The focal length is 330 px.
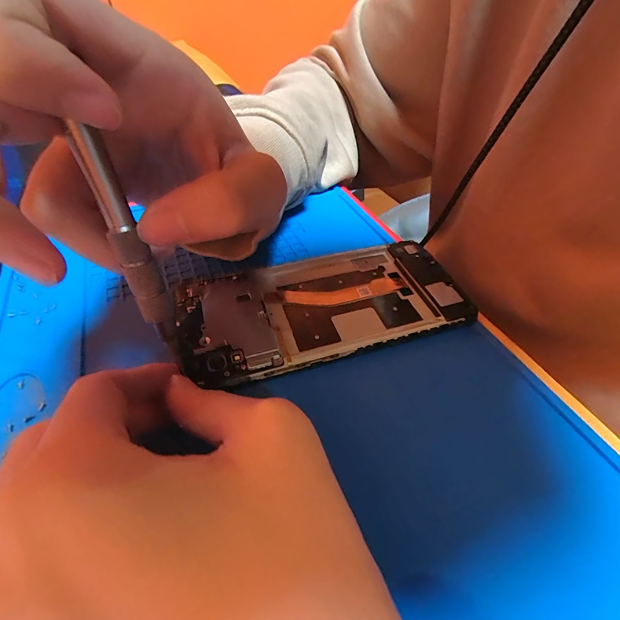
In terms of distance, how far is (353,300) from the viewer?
17.6 centimetres

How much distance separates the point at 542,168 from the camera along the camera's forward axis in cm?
20.9

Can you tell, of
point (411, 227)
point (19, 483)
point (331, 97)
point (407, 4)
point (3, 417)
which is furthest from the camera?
point (411, 227)

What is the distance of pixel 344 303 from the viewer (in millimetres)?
175

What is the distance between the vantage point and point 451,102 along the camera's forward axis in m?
0.251

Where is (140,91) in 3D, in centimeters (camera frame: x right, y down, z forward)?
(-4.6, -5.9, 8.8)

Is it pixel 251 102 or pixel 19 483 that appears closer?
pixel 19 483

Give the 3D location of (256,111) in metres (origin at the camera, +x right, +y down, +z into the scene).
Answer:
(-0.033, -0.120, 0.198)

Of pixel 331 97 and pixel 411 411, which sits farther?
pixel 331 97

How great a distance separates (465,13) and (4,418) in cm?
32.8

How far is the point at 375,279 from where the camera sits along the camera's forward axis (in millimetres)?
190

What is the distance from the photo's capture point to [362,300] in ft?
0.579

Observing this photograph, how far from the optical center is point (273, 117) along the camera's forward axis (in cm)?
19.7

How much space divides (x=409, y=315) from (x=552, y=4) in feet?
0.590

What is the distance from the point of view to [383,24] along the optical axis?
0.244 m

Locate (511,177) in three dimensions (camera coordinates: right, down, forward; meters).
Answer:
(0.143, -0.094, 0.230)

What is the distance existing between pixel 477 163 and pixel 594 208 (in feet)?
0.238

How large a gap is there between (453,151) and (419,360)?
0.214 metres

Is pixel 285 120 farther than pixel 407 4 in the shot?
No

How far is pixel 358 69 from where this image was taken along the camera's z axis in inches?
10.56

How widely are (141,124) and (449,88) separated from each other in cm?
24.1

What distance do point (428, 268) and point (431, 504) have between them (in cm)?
12.2

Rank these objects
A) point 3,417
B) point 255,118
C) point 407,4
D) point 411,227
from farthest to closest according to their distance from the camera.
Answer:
point 411,227, point 407,4, point 255,118, point 3,417
